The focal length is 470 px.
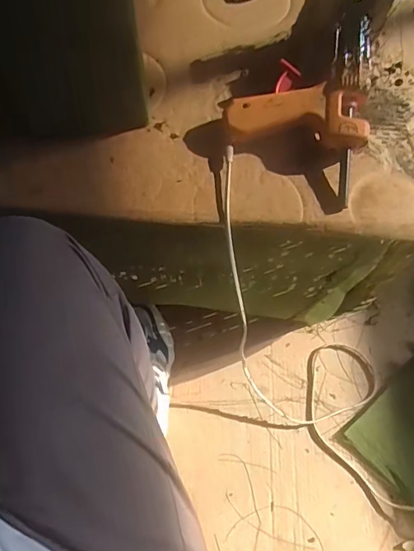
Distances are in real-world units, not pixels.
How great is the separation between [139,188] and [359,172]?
25.3 cm

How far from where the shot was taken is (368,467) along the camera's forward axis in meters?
0.747

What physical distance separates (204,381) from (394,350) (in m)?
0.329

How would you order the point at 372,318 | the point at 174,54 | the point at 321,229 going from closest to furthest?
the point at 321,229 → the point at 174,54 → the point at 372,318

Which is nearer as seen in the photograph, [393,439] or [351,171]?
[351,171]

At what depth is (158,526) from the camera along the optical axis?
0.368m

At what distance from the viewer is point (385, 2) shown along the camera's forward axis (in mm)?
545

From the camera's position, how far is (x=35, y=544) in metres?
0.324

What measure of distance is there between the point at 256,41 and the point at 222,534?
27.50 inches

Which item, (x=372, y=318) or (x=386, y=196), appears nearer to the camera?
(x=386, y=196)

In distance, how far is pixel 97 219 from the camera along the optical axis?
1.751 feet

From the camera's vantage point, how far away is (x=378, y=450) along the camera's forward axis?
2.467 feet

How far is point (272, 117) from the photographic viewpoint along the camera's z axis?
54.4 cm

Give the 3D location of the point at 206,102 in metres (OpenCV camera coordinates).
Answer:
(-0.001, -0.216, 0.586)

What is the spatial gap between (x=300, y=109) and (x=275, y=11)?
0.652 feet

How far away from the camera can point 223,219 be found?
20.56 inches

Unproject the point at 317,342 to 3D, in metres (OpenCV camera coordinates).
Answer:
(0.191, 0.116, 0.817)

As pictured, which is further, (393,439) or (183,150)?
(393,439)

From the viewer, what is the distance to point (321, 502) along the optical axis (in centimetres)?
72.6

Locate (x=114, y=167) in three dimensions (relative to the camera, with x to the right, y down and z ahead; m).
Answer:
(-0.106, -0.125, 0.544)

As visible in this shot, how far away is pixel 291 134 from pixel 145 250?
238 millimetres

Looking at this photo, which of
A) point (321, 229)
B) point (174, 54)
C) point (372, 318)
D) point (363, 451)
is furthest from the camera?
point (372, 318)

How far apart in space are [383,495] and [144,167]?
1.993 feet
